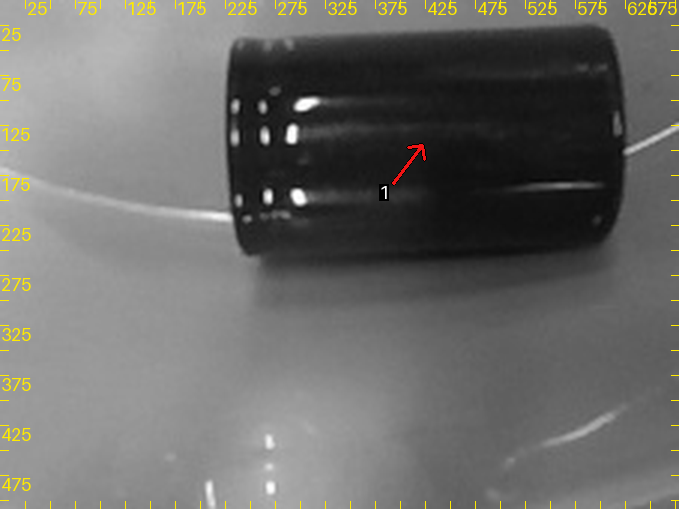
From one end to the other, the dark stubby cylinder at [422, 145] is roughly 2.2 inches.
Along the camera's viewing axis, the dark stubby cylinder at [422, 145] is 6.4 inches out.
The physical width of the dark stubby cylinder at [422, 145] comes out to 1.3 inches.
